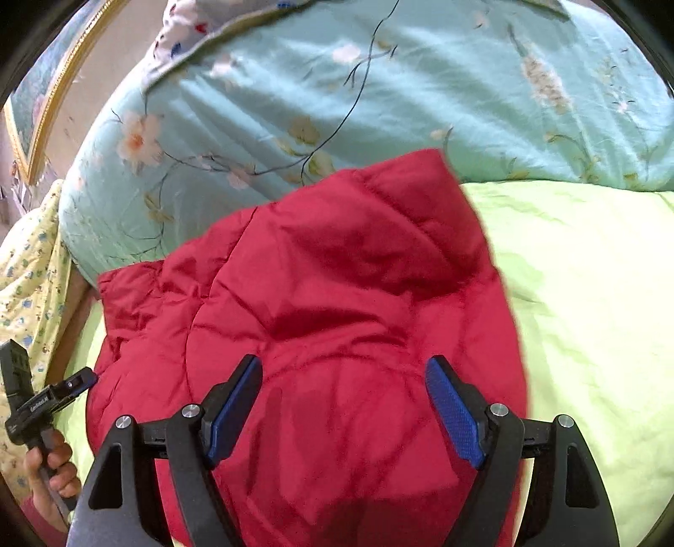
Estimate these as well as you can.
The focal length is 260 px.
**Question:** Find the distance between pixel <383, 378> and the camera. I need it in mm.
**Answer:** That's 123 mm.

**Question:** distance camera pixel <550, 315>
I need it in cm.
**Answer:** It's about 15.5 cm away.

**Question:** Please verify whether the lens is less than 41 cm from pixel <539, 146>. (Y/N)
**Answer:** Y

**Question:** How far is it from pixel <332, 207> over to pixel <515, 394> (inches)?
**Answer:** approx 5.4 in

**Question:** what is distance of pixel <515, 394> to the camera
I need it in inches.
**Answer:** 3.8 in.

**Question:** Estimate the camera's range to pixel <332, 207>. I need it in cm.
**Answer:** Maybe 14.2 cm.

